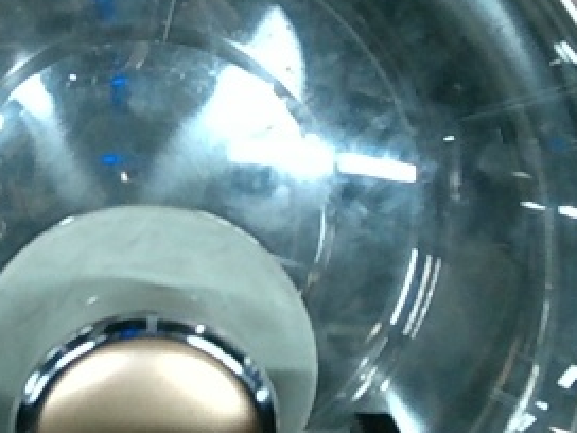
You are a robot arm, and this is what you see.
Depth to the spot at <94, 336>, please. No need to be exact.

135 mm

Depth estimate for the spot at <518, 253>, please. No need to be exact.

220 mm

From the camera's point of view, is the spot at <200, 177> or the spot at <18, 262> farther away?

The spot at <200, 177>

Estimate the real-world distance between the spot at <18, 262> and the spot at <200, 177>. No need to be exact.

84 mm

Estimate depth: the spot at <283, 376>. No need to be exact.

156 mm

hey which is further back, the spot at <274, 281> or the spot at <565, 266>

The spot at <565, 266>

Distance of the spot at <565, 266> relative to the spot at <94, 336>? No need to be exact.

127 mm

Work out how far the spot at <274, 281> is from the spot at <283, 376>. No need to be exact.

18 mm

